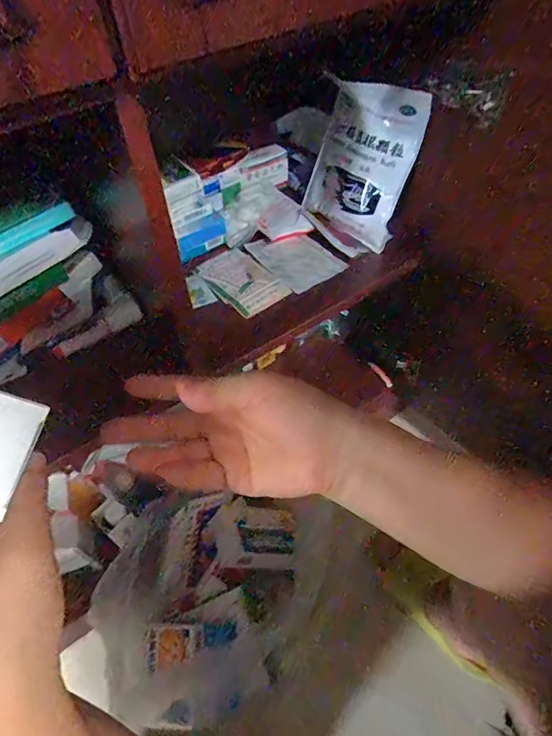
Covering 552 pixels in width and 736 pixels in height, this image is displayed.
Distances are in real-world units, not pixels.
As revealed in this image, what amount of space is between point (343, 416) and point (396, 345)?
0.395 metres

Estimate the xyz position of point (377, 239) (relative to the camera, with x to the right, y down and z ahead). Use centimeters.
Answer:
(15.9, -20.3, 70.8)

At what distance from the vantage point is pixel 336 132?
0.679 metres

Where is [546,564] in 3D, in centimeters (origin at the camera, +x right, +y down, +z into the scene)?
(17.0, 12.4, 28.3)

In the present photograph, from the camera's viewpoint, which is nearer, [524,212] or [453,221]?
[524,212]

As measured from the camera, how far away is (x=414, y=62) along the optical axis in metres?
0.541

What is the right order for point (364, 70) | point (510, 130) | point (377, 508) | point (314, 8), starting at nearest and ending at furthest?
point (377, 508) → point (510, 130) → point (314, 8) → point (364, 70)

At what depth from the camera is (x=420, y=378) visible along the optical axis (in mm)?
613

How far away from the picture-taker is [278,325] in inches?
24.40

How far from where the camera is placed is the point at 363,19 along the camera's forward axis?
53.3 cm

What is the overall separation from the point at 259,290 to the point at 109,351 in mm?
219

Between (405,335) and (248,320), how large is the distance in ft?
0.724

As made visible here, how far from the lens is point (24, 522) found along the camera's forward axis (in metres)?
0.194

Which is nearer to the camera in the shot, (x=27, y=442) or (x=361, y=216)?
(x=27, y=442)

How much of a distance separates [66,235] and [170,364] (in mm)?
203

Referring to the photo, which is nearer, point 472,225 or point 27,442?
point 27,442

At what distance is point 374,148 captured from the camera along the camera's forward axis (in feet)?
2.115

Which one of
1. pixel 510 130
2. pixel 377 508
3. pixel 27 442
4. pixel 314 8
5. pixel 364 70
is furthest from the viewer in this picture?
pixel 364 70

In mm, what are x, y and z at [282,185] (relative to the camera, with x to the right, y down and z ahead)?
(11, -327, 806)

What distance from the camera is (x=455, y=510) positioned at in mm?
291

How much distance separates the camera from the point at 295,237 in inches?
27.64

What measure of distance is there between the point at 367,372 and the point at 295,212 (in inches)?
11.48

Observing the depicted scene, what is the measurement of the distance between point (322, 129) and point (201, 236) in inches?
10.85
